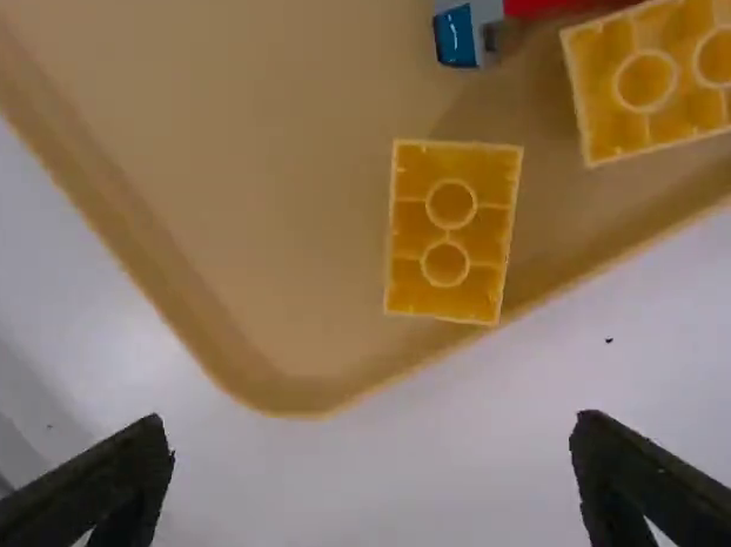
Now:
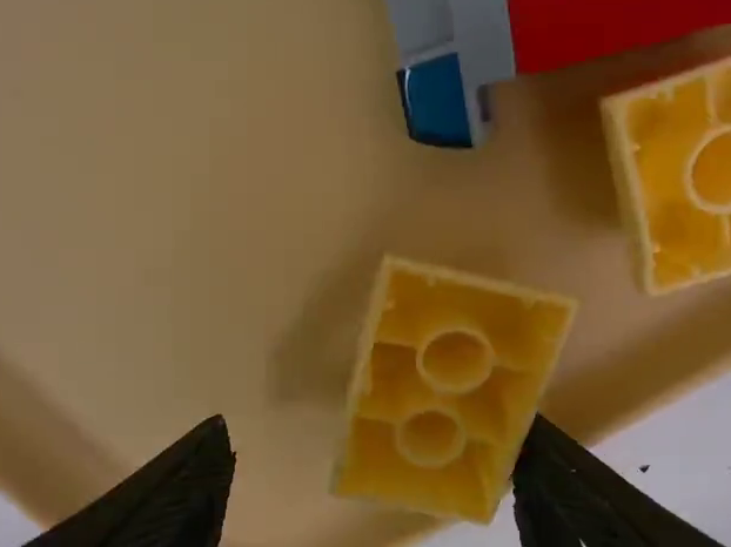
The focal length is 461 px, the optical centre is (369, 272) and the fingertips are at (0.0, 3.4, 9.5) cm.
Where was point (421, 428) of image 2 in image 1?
[435, 261]
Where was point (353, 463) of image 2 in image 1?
[396, 291]
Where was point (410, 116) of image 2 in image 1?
[438, 47]
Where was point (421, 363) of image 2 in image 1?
[429, 211]
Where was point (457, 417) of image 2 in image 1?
[460, 246]
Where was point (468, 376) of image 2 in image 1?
[463, 216]
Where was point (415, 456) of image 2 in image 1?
[437, 280]
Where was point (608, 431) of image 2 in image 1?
[574, 282]
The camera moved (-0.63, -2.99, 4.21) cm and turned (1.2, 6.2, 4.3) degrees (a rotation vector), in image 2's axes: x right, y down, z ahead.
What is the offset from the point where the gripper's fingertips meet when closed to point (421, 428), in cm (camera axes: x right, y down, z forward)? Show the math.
Same point in image 1: (435, 261)
Lens distortion: small
Without the rotation = (435, 261) rotated by (-1.2, -6.2, -4.3) degrees = (384, 268)
Parallax in y = 268 - 428 = -160 px
Pixels from centre = 268 - 272 = -4 px
Depth = (focal length * move down - pixels from centre * move ahead) / parallax = (461 * (-2.99) - (-4) * 4.21) / (-160) = (-1378.39 - (-16.84)) / (-160) = -1361.55 / (-160) = 8.5 cm
Right of the camera = (x - centre x) * depth / focal length = (421 - 369) * 8.5 / 461 = 1.0 cm
Down from the camera = (y - centre y) * depth / focal length = (428 - 272) * 8.5 / 461 = 2.9 cm
Offset = (right, down, depth) - fingertips = (1.0, 2.9, 8.5) - (0.0, 3.4, 9.5) = (1.0, -0.5, -1.0) cm
Between the fingers? yes
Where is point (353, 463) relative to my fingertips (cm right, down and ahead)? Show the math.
Same point in image 1: (396, 291)
Lens distortion: small
Without the rotation = (396, 291) rotated by (-1.2, -6.2, -4.3) degrees = (348, 300)
Parallax in y = 300 - 463 = -163 px
Pixels from centre = 300 - 272 = 28 px
Depth = (focal length * move down - pixels from centre * move ahead) / parallax = (461 * (-2.99) - 28 * 4.21) / (-163) = (-1378.39 - 117.88) / (-163) = -1496.27 / (-163) = 9.2 cm
Right of the camera = (x - centre x) * depth / focal length = (353 - 369) * 9.2 / 461 = -0.3 cm
Down from the camera = (y - centre y) * depth / focal length = (463 - 272) * 9.2 / 461 = 3.8 cm
Offset = (right, down, depth) - fingertips = (-0.3, 3.8, 9.2) - (0.0, 3.4, 9.5) = (-0.3, 0.4, -0.3) cm
Between the fingers? yes
